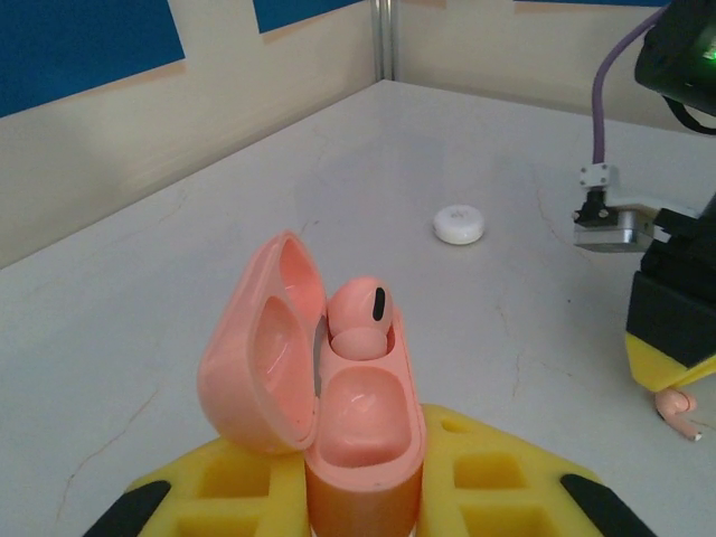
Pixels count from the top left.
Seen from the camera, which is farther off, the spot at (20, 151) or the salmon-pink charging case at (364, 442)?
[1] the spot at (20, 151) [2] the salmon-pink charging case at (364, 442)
1
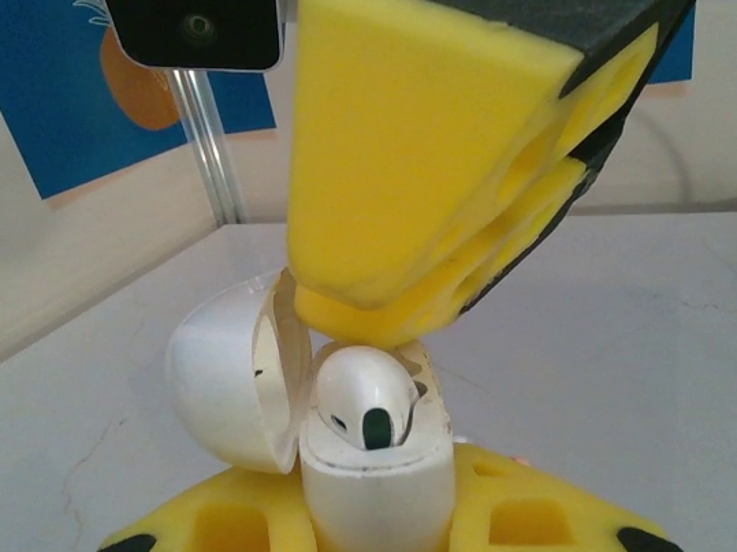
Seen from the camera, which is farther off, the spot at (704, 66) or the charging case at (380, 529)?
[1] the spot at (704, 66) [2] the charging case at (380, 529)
1
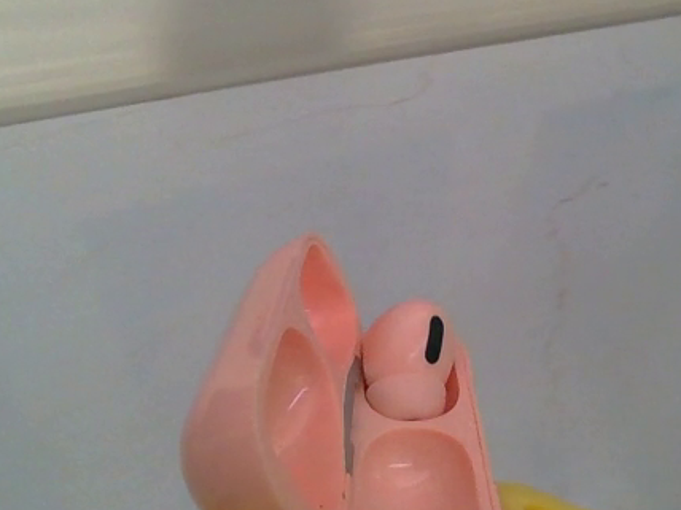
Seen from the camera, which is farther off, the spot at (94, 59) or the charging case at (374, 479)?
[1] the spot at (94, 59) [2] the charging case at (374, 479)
1
